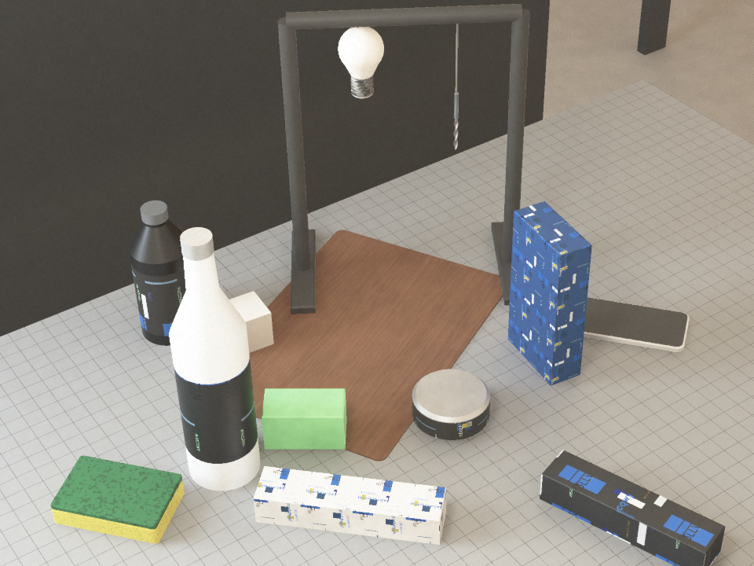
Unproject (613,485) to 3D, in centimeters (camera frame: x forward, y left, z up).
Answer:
(140.6, -23.8, -20.3)

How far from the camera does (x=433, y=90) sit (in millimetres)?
2207

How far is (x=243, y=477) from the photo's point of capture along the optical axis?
4.796 ft

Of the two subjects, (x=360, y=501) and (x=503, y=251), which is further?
(x=503, y=251)

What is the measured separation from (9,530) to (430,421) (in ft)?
1.48

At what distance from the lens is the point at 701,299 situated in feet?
5.56

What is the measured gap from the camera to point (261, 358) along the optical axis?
1.62 metres

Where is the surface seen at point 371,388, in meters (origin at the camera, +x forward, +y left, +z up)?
(1.579, 0.006, -0.119)

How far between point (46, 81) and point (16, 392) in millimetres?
439

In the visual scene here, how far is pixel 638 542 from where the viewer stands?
4.541 feet

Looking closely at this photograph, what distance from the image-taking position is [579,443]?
1.51m

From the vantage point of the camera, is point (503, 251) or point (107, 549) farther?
point (503, 251)

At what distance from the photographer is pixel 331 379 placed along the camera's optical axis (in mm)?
1593

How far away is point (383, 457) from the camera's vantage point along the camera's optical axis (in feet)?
4.90

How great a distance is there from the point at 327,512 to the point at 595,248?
1.881ft

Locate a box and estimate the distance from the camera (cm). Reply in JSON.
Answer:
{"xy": [631, 512], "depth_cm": 137.7}

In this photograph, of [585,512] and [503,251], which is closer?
[585,512]

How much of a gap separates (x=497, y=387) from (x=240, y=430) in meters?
0.32
